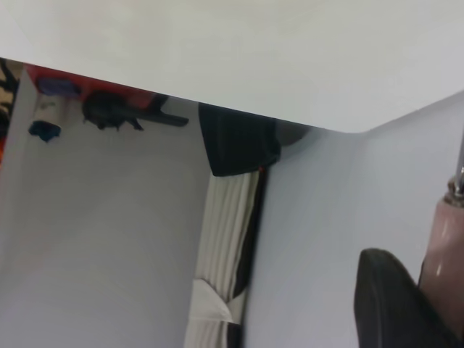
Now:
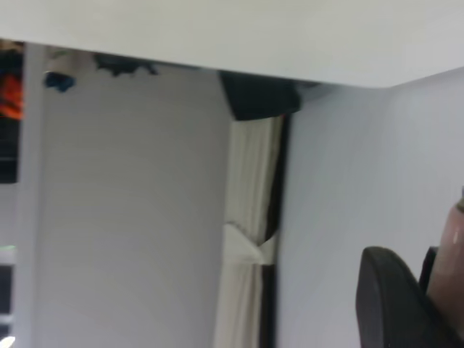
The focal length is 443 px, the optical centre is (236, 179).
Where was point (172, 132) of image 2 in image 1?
[150, 185]
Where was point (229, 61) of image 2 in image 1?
[219, 91]
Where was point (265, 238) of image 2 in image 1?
[234, 295]
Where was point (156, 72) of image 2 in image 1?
[142, 128]
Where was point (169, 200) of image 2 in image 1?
[139, 253]
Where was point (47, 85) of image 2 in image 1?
[31, 134]
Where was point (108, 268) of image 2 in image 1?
[66, 322]
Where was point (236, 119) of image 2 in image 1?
[215, 174]
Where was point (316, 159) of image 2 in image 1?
[290, 211]
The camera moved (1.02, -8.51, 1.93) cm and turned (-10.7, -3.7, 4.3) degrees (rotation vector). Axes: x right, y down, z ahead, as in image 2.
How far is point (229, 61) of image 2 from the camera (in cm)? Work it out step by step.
Match in image 1: (219, 91)
Lens distortion: small
Corrected for the turn = (219, 91) rotated by (10.7, 3.7, -4.3) degrees = (237, 1)
Shift in y = 1 - 61 = -60 px
Pixels from centre = 1 - 179 = -178 px
Depth = (focal length * move down - pixels from centre * move ahead) / shift = (443 * (-8.51) - (-178) * 1.93) / (-60) = (-3769.93 - (-343.54)) / (-60) = -3426.39 / (-60) = 57.1 cm
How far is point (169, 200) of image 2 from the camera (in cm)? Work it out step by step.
Match in image 1: (139, 253)
Lens distortion: small
Corrected for the turn = (139, 253) rotated by (10.7, 3.7, -4.3) degrees = (172, 175)
Shift in y = 175 - 200 = -25 px
Pixels from centre = 175 - 179 = -4 px
Depth = (focal length * move down - pixels from centre * move ahead) / shift = (443 * (-8.51) - (-4) * 1.93) / (-25) = (-3769.93 - (-7.72)) / (-25) = -3762.21 / (-25) = 150.5 cm
